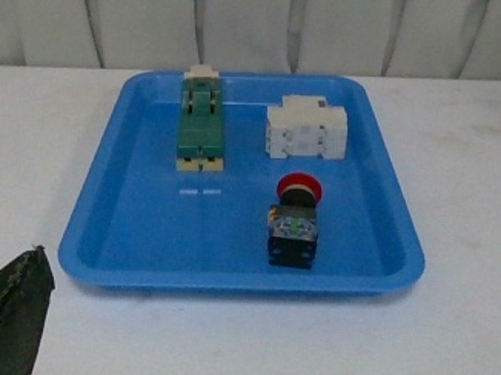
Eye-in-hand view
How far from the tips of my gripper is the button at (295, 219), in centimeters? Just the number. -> 37.4
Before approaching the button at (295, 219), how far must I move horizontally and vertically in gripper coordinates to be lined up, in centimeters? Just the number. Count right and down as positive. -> 3.8, 22.7
